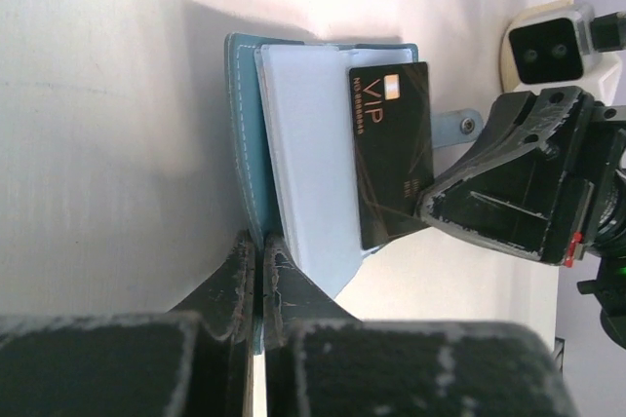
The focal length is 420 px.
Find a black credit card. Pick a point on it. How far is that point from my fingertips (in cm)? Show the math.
Where the fingertips would meet: pixel (259, 243), depth ≈ 14.9 cm
Black credit card: pixel (391, 147), depth ≈ 19.6 cm
Ahead = object depth − fingertip depth = 19.6 − 14.9 = 4.7 cm
Right of the fingertips ≈ 6.1 cm
Down from the fingertips ≈ -3.9 cm
Distance = √(ahead² + right² + down²) = √(4.7² + 6.1² + (-3.9)²) = 8.6 cm
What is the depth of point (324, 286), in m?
0.162
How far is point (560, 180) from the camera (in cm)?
22.8
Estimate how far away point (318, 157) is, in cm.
15.4
